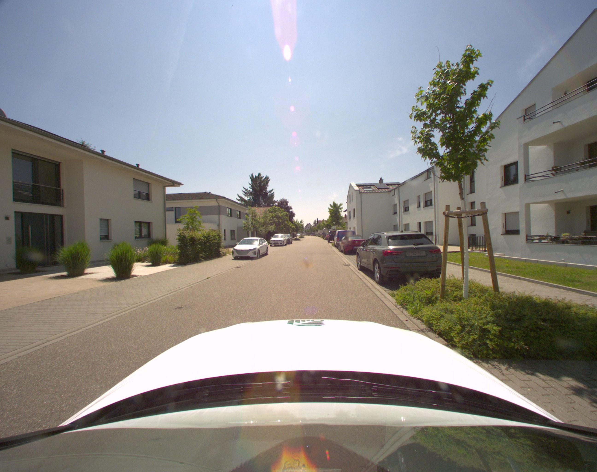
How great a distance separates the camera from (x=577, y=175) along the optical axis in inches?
344

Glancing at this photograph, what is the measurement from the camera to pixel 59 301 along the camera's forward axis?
5847 millimetres

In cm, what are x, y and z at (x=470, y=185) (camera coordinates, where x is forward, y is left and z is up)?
(1986, -1496, 430)

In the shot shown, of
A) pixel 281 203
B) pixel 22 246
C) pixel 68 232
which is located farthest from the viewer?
pixel 281 203

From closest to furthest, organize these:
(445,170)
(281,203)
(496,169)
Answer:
(445,170) < (496,169) < (281,203)

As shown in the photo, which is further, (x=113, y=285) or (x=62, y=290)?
(x=113, y=285)

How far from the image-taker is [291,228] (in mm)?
54277

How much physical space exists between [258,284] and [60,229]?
12.2 meters

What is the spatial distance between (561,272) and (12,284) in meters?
17.8

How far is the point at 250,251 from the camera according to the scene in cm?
1511

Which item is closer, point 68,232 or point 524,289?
point 524,289

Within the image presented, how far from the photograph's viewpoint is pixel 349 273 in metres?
8.77

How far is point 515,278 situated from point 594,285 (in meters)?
1.41

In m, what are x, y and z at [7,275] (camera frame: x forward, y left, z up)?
(8.73, 11.56, -1.56)

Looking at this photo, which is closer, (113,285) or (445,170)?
(445,170)

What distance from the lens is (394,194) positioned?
3112 cm

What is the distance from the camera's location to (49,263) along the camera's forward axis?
11.1m

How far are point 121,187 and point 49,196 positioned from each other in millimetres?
3129

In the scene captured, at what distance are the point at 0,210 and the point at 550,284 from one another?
19.3 metres

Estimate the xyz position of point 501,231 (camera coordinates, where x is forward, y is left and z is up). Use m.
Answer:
(13.73, -12.20, 0.19)

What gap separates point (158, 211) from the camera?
1734cm

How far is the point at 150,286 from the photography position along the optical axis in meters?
7.56

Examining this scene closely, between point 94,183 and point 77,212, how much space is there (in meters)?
1.73
